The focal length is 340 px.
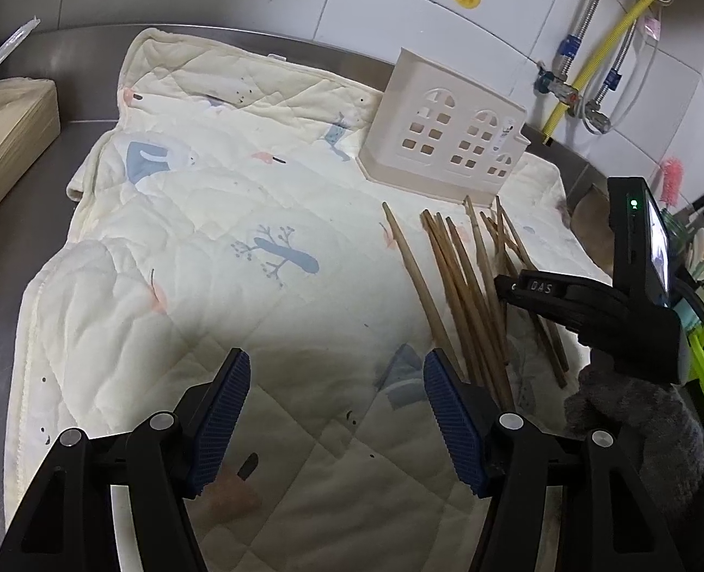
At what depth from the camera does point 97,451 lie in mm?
62

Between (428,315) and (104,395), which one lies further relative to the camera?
(428,315)

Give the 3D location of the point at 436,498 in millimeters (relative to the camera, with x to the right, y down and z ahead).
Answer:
(44, 109, 143)

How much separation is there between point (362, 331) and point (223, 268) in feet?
0.307

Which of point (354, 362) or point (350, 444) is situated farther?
point (354, 362)

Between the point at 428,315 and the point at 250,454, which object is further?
the point at 428,315

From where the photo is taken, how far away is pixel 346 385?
0.569 feet

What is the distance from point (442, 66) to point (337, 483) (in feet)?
1.075

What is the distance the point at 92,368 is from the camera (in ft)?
0.390

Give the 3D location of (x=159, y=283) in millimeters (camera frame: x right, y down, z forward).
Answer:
(-108, 0, 167)

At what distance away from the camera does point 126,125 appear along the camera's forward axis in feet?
0.817

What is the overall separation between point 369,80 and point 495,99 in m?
0.158

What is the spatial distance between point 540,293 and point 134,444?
0.665 ft

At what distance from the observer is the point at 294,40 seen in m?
0.301

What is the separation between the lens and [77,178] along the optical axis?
0.171 meters

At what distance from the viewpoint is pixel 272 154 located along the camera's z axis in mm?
309

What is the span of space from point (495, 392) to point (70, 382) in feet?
0.797

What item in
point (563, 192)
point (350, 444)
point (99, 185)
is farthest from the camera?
point (563, 192)

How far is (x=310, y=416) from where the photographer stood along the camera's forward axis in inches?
6.07

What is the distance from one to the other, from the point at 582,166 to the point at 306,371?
74.4 centimetres

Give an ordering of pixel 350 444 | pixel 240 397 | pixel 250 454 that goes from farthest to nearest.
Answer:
1. pixel 350 444
2. pixel 250 454
3. pixel 240 397

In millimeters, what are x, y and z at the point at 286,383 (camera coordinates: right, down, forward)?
(-33, 49, 162)

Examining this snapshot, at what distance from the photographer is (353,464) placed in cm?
14.4
